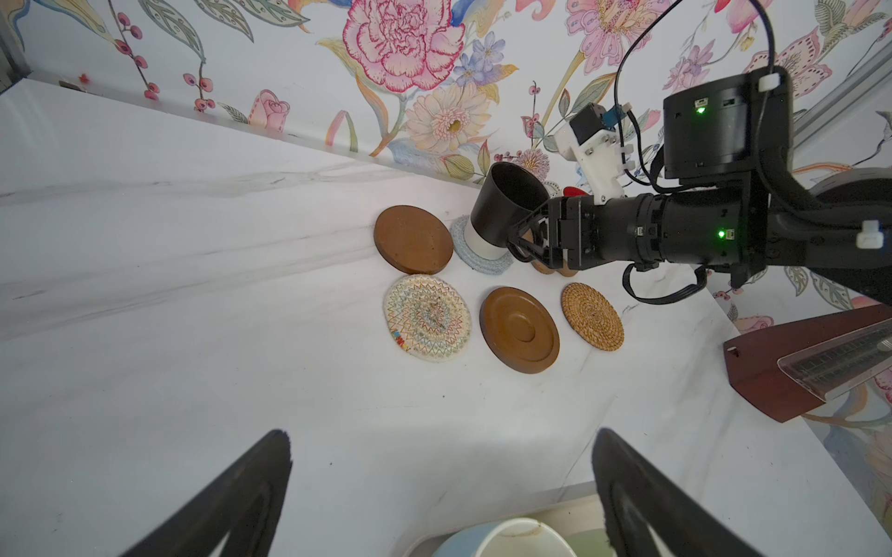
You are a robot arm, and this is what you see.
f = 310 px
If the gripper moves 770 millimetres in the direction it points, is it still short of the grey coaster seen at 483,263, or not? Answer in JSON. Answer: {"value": false}
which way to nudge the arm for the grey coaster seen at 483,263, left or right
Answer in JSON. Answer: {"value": "right"}
